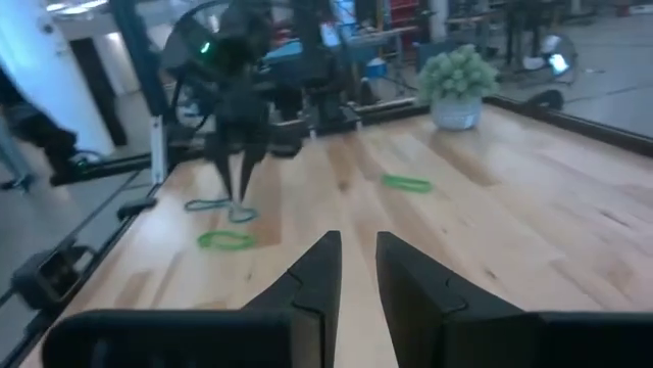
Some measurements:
<question>Which is the more distant of the spot at pixel 570,51 and the spot at pixel 565,182?</question>
<answer>spot at pixel 570,51</answer>
<question>I'd like the distance from the camera to the spot at pixel 47,260. (Unit: inches) Digits only.</question>
<answer>13.2</answer>
<question>Guess how far the spot at pixel 266,32 is from the lens. (Unit: inches) Digits only.</question>
<answer>19.6</answer>
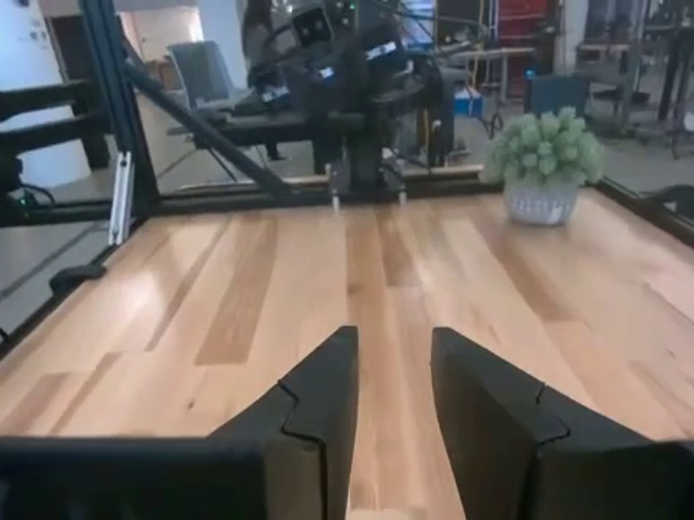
<question>Which is the more distant of the spot at pixel 110,406 and the spot at pixel 391,213?</question>
<answer>spot at pixel 391,213</answer>
<question>I'd like the distance from the camera to the spot at pixel 125,51. (Unit: inches) Digits only.</question>
<answer>26.2</answer>
<question>Guess how far the spot at pixel 292,145 is from the lens. (Unit: inches) Digits only.</question>
<answer>47.4</answer>
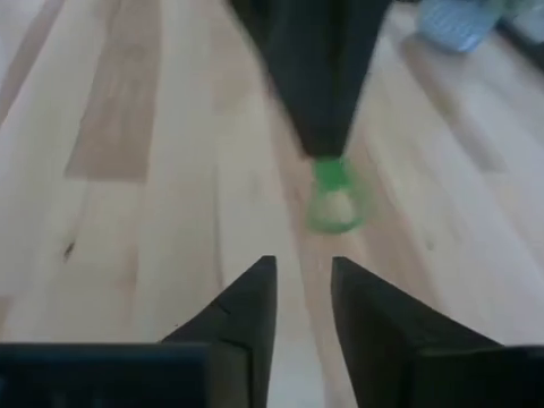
<question>Which is the more distant of the spot at pixel 383,50 and the spot at pixel 472,192?</question>
<answer>spot at pixel 383,50</answer>
<question>I'd like the distance from the camera to the spot at pixel 168,53. (Unit: inches) Digits only.</question>
<answer>12.8</answer>
<question>Guess how far the spot at pixel 415,159 is from the lens. (Unit: inches) Digits only.</question>
<answer>11.9</answer>
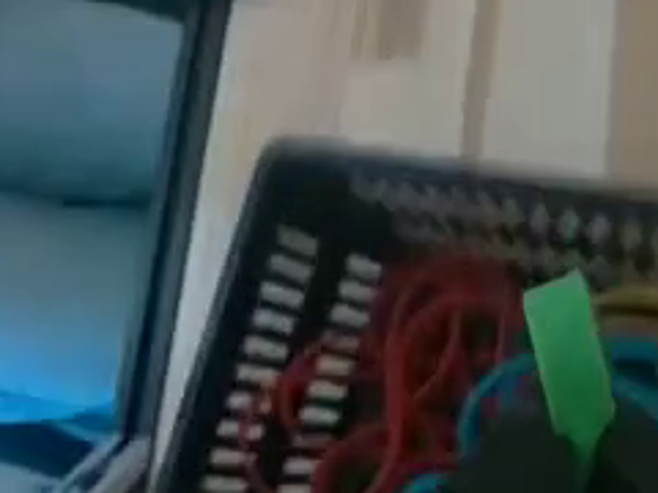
<question>Which is the more distant of the spot at pixel 497,247 and the spot at pixel 78,340?</question>
<answer>spot at pixel 78,340</answer>
<question>I'd like the distance from the camera to the spot at pixel 333,412. (Unit: inches) Digits only.</question>
<answer>9.4</answer>
<question>Guess how far the spot at pixel 228,425 is from the lens. (Unit: inches) Digits only.</question>
<answer>8.8</answer>
